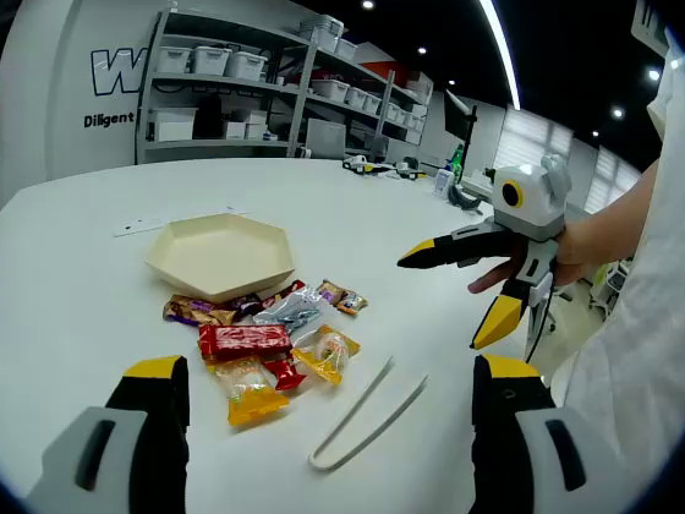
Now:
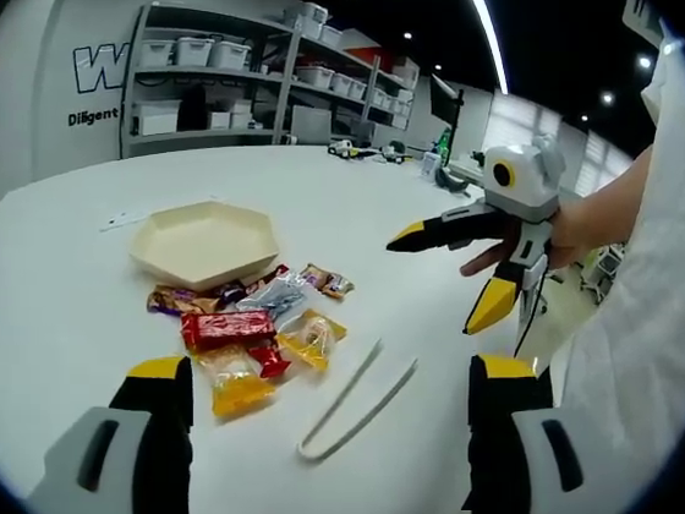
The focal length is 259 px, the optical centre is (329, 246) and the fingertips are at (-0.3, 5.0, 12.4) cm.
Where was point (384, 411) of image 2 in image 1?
[393, 425]
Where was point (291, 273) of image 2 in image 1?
[307, 289]
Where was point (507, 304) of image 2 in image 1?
[513, 320]
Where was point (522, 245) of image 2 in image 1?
[529, 263]
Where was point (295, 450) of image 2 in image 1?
[306, 461]
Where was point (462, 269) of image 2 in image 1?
[471, 287]
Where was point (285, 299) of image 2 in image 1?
[301, 314]
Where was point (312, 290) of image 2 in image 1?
[327, 306]
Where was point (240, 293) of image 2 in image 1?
[256, 306]
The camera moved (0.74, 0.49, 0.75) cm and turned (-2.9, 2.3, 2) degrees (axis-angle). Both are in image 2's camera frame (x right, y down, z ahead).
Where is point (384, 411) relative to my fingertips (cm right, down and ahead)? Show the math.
In image 1: (393, 425)
Lens distortion: too large to triangulate
Depth by eye ≈ 18.7 cm
Right of the camera ≈ 4.7 cm
Down from the camera ≈ 14.3 cm
Offset = (right, down, depth) - fingertips = (4.7, 14.3, 18.7) - (-0.3, 5.0, 12.4) = (5.0, 9.3, 6.3) cm
If I closed now, would that point be between the fingertips? no
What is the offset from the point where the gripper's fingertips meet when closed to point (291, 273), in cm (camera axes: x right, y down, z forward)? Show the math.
In image 1: (307, 289)
Lens distortion: small
Corrected for the turn = (307, 289) rotated by (2.9, -2.3, -2) degrees = (298, 277)
Disparity in x = 298 - 291 = 7 px, too small to triangulate
Depth by eye ≈ 29.0 cm
Right of the camera = (x - centre x) · depth / focal length = (291 - 329) · 29.0 / 259 = -4.3 cm
Down from the camera = (y - centre y) · depth / focal length = (273 - 246) · 29.0 / 259 = 3.0 cm
Offset = (right, down, depth) - fingertips = (-4.3, 3.0, 29.0) - (-0.3, 5.0, 12.4) = (-4.0, -2.0, 16.6) cm
If I closed now, would that point be between the fingertips? no
